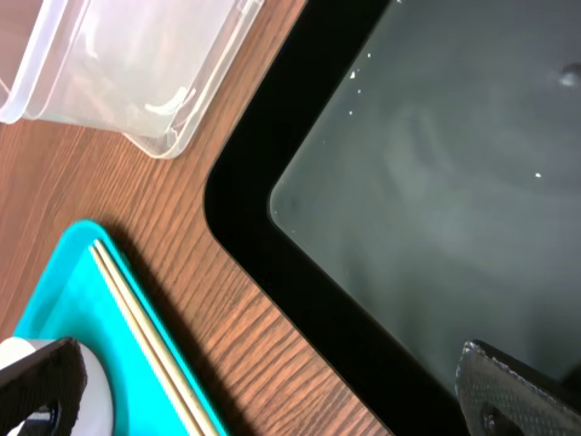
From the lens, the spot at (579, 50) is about 150 mm away.
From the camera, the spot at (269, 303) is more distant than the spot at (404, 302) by 40 mm.
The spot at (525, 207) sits 157 mm from the camera.
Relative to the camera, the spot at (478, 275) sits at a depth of 164 mm.
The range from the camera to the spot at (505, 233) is 160 mm.
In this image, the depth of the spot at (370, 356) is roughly 167 mm.
